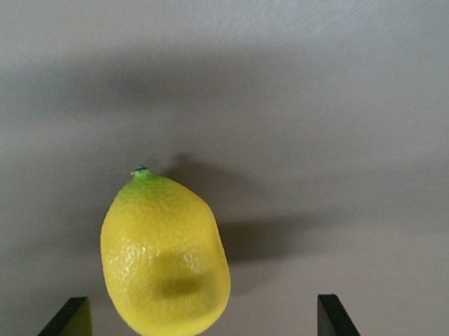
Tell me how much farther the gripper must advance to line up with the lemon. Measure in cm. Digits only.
1.2
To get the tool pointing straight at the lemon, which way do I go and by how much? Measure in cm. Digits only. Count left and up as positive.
(1.8, 0.6)
